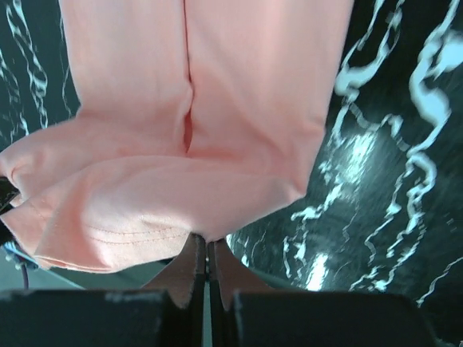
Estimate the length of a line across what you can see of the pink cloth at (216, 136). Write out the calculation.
Real size ~ 20.5 cm
Edges: (29, 136), (322, 136)
Size in pixels = 322 - 29 = 293 px
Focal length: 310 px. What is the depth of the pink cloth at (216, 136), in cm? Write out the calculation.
Distance = focal length * real size / size in pixels = 310 * 20.5 / 293 = 21.7 cm
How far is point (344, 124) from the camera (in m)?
0.200
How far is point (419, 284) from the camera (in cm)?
22.9
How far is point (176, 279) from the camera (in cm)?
8.6
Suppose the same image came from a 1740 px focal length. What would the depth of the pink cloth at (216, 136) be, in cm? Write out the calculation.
Distance = focal length * real size / size in pixels = 1740 * 20.5 / 293 = 121.7 cm
